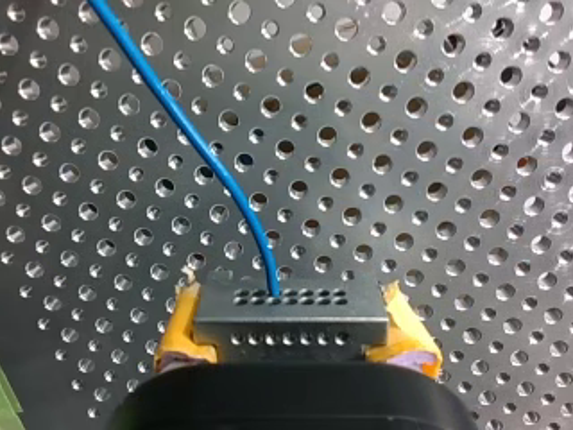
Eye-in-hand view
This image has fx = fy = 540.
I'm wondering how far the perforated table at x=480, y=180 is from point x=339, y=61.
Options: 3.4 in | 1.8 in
3.4 in
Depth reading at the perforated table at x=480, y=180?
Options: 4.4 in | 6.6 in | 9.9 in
9.9 in
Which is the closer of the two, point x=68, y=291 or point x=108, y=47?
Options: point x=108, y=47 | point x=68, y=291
point x=108, y=47
